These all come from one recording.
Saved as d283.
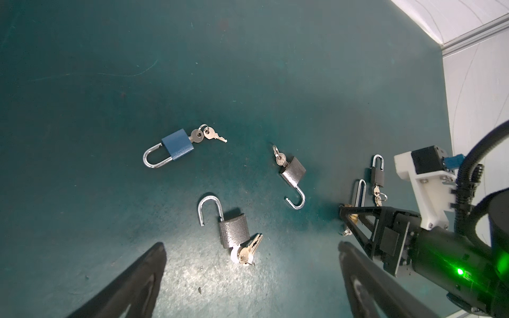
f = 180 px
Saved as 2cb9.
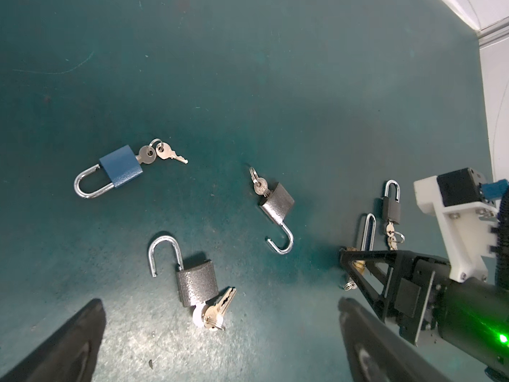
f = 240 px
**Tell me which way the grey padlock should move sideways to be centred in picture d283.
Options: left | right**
left

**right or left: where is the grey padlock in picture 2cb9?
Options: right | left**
right

